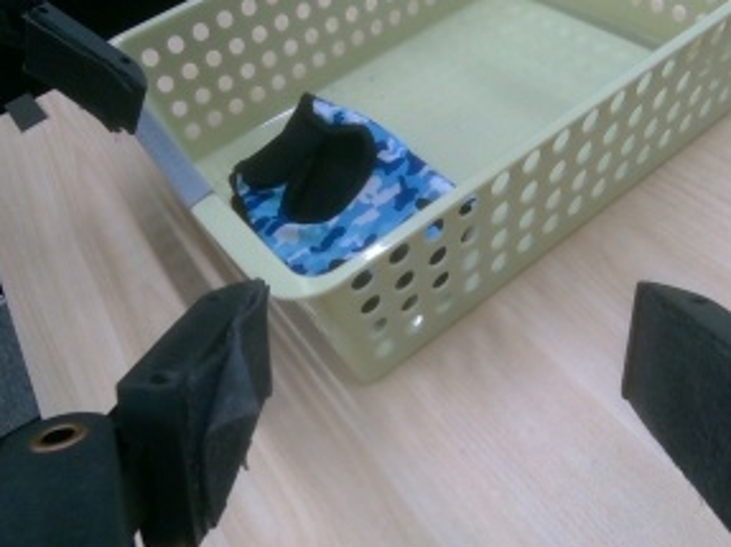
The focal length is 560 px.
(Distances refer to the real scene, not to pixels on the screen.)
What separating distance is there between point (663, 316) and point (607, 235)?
0.177 metres

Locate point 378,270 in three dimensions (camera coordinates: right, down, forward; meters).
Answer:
(0.004, -0.001, 0.179)

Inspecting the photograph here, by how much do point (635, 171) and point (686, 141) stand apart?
0.041 m

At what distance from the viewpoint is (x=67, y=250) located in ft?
1.060

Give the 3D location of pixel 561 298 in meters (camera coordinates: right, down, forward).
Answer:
(0.086, 0.011, 0.237)

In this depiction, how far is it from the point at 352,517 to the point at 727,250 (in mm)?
194

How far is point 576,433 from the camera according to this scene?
203 mm

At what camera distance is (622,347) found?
0.219 metres

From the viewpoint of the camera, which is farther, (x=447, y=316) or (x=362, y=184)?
(x=362, y=184)

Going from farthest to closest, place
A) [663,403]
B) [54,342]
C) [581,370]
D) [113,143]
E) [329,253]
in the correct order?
[113,143]
[54,342]
[329,253]
[581,370]
[663,403]

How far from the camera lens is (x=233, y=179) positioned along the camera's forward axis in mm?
289

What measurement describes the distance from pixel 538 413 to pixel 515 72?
21.7cm

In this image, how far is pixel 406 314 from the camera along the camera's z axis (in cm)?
20.9

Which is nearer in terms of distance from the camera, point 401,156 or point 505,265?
point 505,265

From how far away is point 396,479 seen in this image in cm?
20.8

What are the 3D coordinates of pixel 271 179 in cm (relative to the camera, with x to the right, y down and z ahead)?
(-4.6, -4.6, 27.4)

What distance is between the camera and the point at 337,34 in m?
0.347

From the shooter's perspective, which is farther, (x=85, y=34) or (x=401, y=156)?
(x=401, y=156)

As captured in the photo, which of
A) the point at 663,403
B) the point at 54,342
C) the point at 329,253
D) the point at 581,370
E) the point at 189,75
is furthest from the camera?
the point at 189,75

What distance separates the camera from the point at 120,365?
0.268 meters

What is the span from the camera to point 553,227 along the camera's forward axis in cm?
23.7

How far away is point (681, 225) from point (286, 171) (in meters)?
0.188

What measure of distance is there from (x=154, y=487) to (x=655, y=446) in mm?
186
